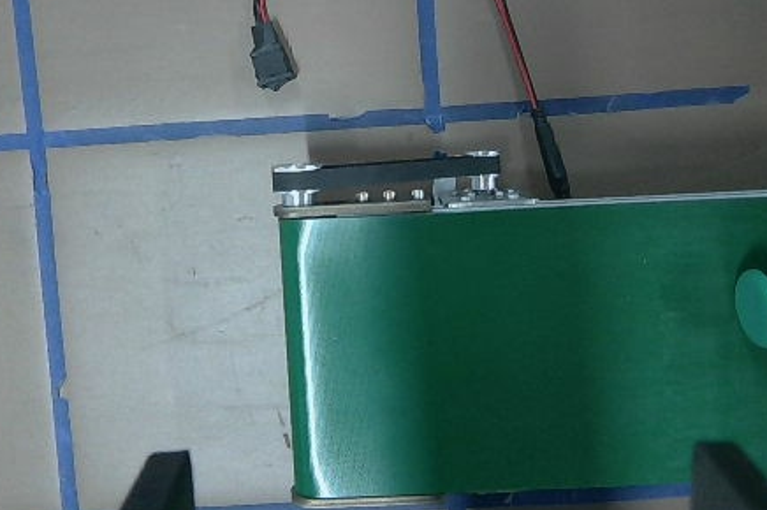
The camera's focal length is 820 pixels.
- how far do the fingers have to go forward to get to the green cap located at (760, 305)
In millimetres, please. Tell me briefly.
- Something like 239 millimeters.
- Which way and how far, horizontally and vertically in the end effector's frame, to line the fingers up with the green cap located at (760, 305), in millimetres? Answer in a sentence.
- It's 176 millimeters to the right and 35 millimeters down.
